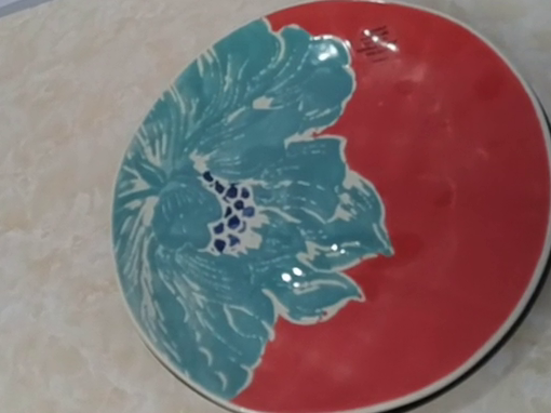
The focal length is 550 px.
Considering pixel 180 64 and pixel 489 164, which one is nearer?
pixel 489 164

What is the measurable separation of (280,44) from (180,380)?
0.183 m

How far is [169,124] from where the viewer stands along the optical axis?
29.8 centimetres

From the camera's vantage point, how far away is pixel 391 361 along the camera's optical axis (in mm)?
215

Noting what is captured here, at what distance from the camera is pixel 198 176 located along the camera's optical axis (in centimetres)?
28.9

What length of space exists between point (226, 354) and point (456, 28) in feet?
0.623

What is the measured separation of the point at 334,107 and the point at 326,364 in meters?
0.130

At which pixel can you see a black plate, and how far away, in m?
[505,337], 0.201 m

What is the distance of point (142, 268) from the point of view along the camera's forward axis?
0.876 feet

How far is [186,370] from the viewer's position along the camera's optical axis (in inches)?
9.22

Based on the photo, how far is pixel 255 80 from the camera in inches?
11.77

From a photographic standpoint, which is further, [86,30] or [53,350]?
[86,30]

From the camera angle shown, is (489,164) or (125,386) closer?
(489,164)

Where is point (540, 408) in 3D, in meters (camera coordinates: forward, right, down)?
(0.216, 0.114, 0.085)

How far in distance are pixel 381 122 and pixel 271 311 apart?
10.7 centimetres

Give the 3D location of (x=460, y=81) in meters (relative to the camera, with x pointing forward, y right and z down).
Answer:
(0.256, 0.089, -0.060)

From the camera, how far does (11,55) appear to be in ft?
1.405

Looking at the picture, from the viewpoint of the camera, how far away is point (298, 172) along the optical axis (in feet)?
0.898
